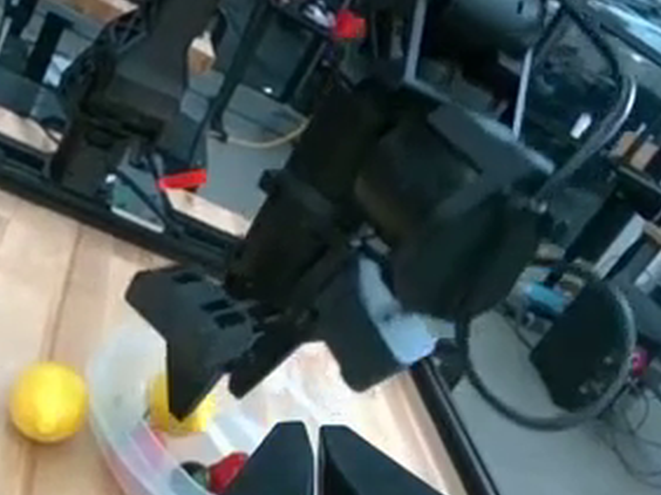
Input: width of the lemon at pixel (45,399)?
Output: 40 mm.
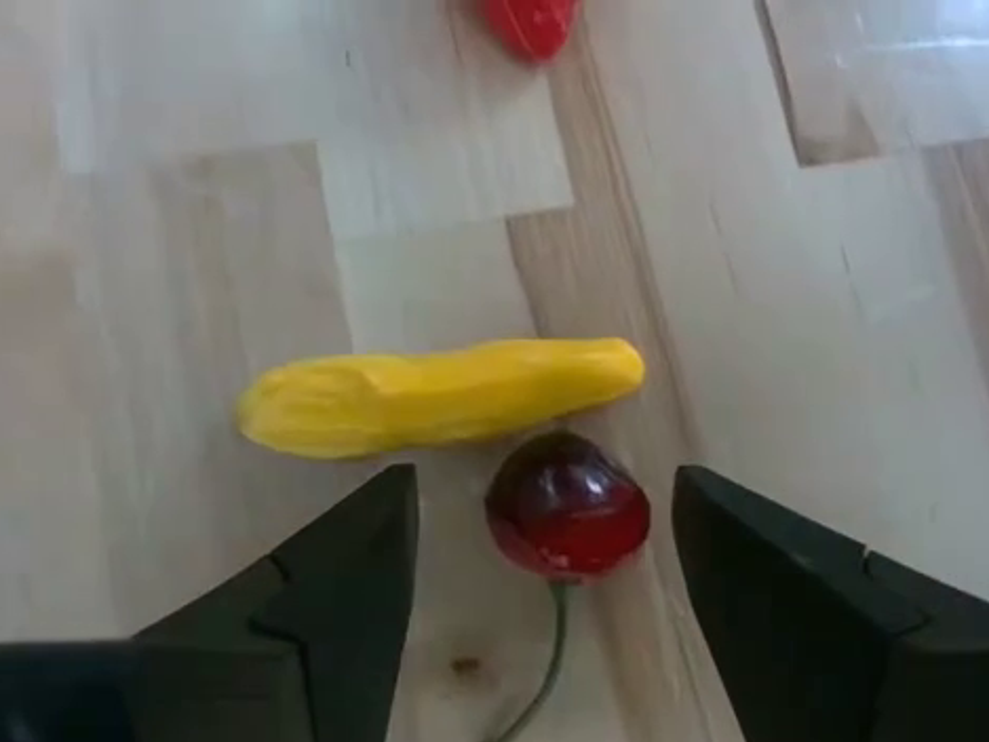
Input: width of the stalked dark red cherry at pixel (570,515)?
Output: 23 mm.
